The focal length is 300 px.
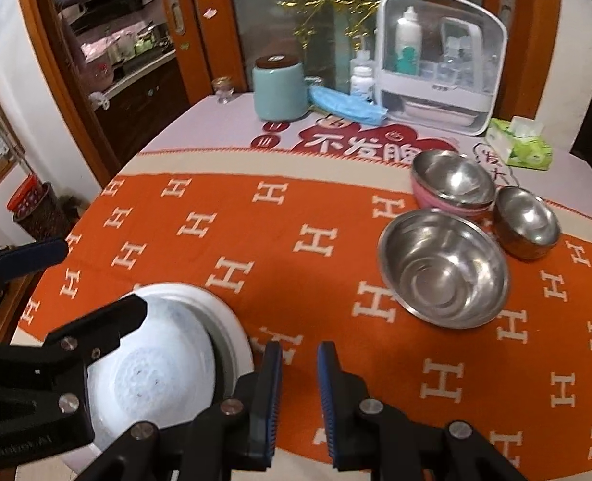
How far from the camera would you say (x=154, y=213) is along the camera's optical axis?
438 mm

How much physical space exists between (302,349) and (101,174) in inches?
53.56

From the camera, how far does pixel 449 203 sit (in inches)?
12.34

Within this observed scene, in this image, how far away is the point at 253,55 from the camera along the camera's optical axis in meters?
0.69

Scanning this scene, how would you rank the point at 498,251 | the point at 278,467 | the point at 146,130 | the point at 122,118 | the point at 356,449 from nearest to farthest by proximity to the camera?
the point at 356,449 → the point at 278,467 → the point at 498,251 → the point at 122,118 → the point at 146,130

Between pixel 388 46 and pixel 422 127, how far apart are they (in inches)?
7.42

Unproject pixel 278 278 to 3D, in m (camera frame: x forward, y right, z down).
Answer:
(0.336, -0.020, 0.044)

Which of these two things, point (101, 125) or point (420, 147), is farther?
point (101, 125)

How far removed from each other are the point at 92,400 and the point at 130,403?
0.06m

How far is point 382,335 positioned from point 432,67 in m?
0.53

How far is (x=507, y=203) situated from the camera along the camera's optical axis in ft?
1.08

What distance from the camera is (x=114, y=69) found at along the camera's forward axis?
3.746 feet

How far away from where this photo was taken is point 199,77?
77.3 cm

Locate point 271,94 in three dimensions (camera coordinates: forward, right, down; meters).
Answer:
(0.541, -0.050, -0.297)

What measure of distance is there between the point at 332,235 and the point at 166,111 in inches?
65.50

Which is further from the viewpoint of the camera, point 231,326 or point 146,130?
point 146,130

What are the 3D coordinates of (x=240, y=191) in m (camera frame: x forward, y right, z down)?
(0.446, -0.086, -0.076)

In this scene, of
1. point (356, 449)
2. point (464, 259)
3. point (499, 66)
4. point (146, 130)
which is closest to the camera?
point (356, 449)

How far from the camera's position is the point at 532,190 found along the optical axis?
415 millimetres

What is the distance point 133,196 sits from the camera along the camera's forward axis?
47.7 cm

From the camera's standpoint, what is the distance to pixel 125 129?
4.161 feet

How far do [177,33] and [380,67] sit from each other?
1.982 ft
